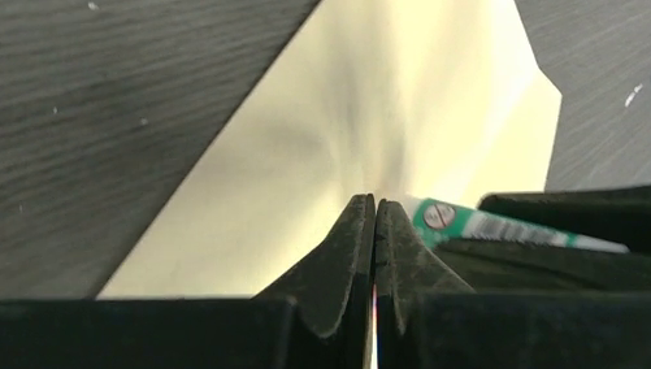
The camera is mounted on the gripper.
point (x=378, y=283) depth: 9.0 cm
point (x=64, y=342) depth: 3.5 cm
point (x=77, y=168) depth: 11.8 cm
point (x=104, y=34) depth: 11.2 cm
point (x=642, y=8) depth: 29.9 cm
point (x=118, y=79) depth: 11.7 cm
